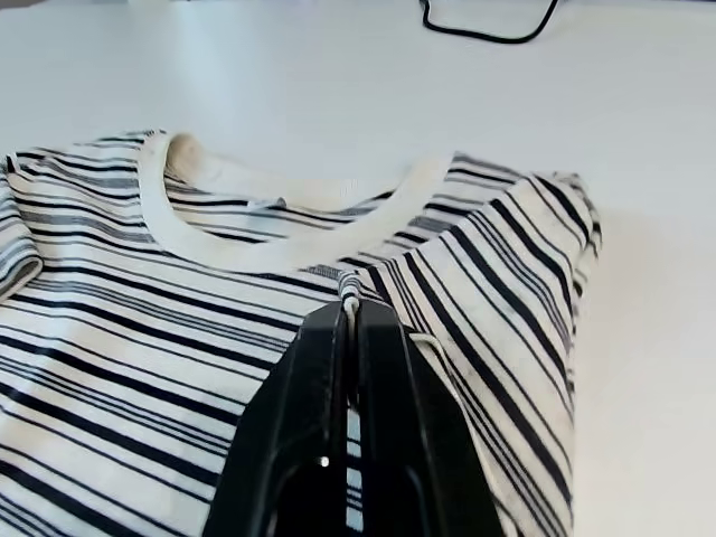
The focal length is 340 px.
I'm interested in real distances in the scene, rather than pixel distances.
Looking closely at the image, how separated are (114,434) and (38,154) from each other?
188 millimetres

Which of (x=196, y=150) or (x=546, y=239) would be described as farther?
(x=196, y=150)

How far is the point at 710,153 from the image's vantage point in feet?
0.586

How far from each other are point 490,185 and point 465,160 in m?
0.019

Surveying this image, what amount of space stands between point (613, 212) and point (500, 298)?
3.53 inches

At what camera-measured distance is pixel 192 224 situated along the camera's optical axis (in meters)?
0.166

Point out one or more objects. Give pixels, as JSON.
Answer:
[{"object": "thin black cable", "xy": [512, 40]}]

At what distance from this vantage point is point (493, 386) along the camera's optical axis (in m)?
0.107

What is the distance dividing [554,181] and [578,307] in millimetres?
56

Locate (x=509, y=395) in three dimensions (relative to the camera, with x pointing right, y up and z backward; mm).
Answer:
(47, -33, -105)

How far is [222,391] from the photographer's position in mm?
119

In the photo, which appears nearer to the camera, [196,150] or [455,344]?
[455,344]

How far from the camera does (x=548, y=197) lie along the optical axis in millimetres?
144

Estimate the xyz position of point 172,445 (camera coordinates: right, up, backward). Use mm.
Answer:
(-59, -50, -109)

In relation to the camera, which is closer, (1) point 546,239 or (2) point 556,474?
(2) point 556,474

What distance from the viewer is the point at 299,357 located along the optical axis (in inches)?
2.76

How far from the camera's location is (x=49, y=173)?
0.189 meters

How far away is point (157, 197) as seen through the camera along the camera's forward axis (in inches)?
6.91
